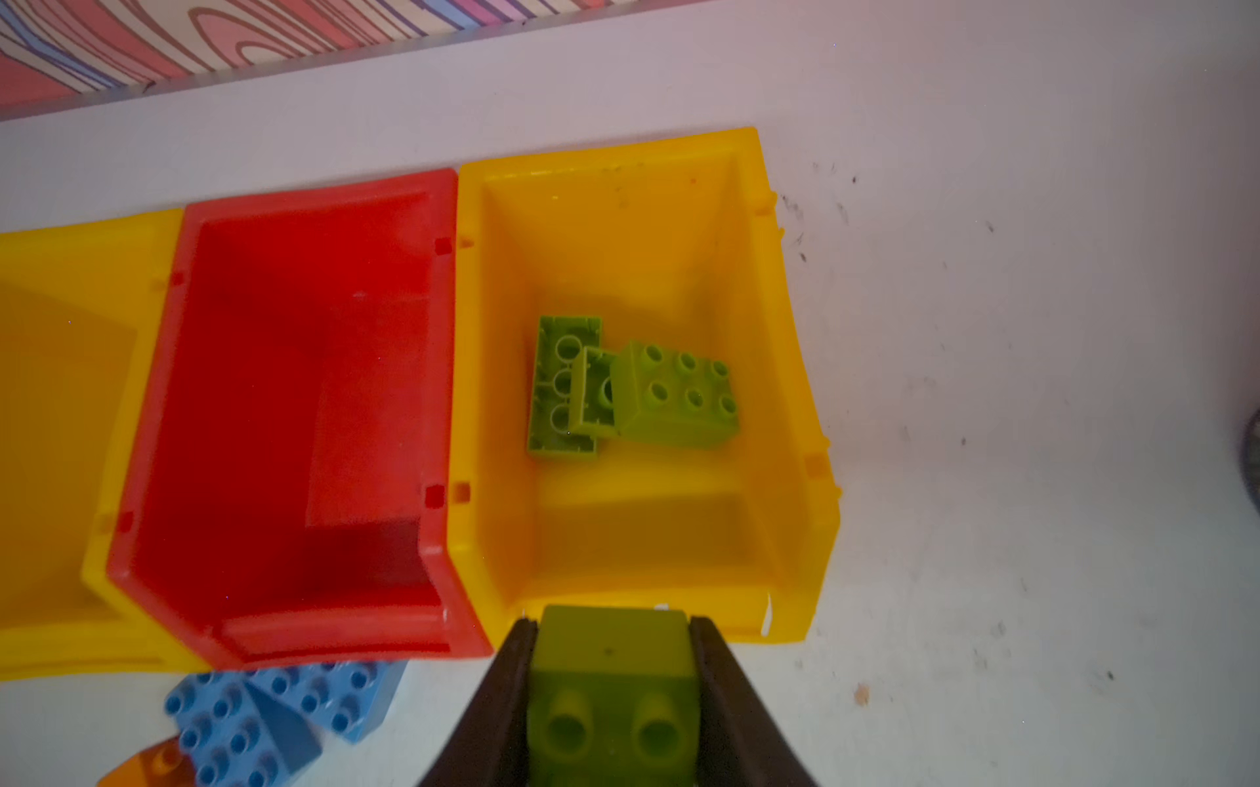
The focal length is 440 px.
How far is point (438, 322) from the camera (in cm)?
16.8
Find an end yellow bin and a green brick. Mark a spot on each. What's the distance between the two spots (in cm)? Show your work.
End yellow bin: at (636, 236), depth ≈ 21.4 cm
Green brick: at (614, 684), depth ≈ 6.9 cm
Gap in the image plane ≈ 11.4 cm
Depth gap = 21.4 − 6.9 = 14.5 cm
Straight-line distance = √(gap in the image plane² + depth gap²) = √(11.4² + 14.5²) = 18.4 cm
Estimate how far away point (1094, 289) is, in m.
0.227
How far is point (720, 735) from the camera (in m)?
0.069
